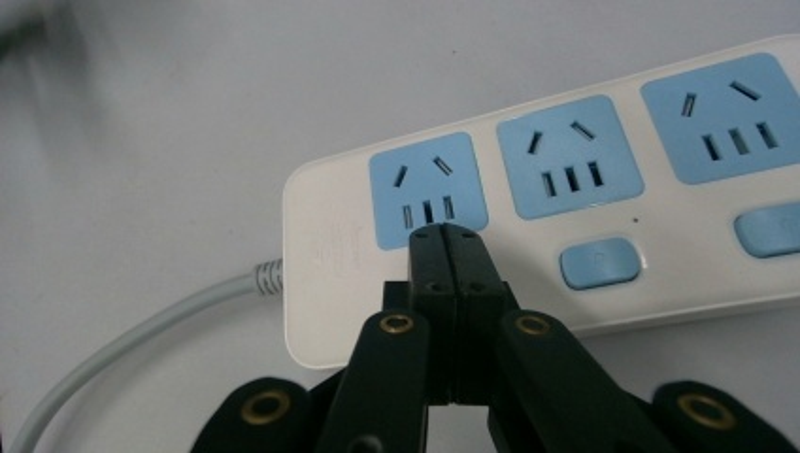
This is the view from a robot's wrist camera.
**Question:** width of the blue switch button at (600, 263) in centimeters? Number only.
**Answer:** 1.1

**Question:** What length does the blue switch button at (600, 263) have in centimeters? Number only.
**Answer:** 1.8

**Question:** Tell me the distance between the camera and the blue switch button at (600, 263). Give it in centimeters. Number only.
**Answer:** 10.5

